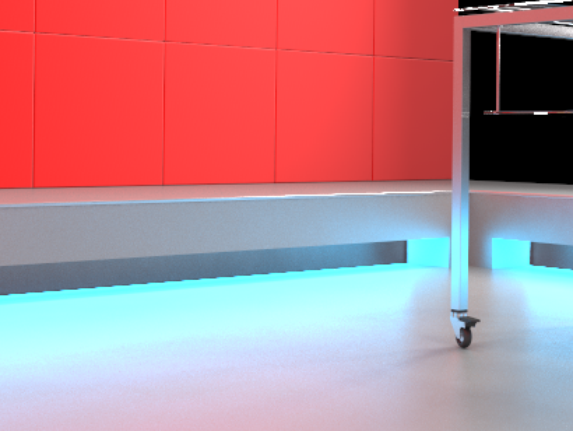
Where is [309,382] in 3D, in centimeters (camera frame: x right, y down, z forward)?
(4, 29, 217)

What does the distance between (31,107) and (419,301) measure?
149cm

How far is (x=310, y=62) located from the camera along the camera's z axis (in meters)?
4.71

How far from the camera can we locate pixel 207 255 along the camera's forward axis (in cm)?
371

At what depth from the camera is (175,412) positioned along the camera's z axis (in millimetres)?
1934

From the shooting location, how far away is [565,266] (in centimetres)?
409

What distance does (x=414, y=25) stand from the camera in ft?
16.6

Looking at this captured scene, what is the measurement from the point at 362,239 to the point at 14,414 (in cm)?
205

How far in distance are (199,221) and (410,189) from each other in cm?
102

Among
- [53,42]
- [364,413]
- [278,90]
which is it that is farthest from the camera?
[278,90]

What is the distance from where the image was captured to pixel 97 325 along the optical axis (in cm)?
279

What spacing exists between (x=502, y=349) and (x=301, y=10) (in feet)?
7.89

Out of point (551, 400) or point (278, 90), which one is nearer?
point (551, 400)

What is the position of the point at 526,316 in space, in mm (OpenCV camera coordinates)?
(574, 241, 2987)

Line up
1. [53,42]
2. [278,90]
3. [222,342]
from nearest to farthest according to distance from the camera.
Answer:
[222,342]
[53,42]
[278,90]

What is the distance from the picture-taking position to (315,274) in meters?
3.84

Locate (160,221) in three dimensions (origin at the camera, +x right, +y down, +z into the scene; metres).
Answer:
(-0.34, 0.02, 3.36)

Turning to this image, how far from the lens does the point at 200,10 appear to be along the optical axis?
437cm

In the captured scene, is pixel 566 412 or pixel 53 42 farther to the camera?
pixel 53 42

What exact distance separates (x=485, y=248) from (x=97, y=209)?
144 cm

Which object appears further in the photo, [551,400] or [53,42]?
[53,42]

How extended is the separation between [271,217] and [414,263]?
2.58 feet

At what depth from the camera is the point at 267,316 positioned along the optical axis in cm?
295
